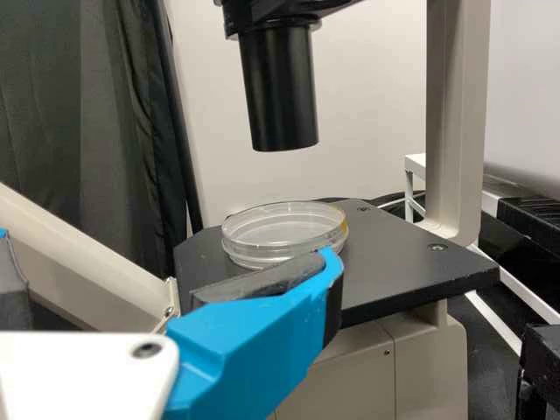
Which is closer: point column 474, row 89, point column 487, row 211?
point column 474, row 89
need distance the black barrel at column 278, row 92 to point column 275, row 130
0.023 metres
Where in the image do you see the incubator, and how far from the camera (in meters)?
no incubator in this image
I want to know how far point column 152, row 53 is from the camera.
0.883 metres
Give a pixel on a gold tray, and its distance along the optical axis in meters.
can't see any gold tray
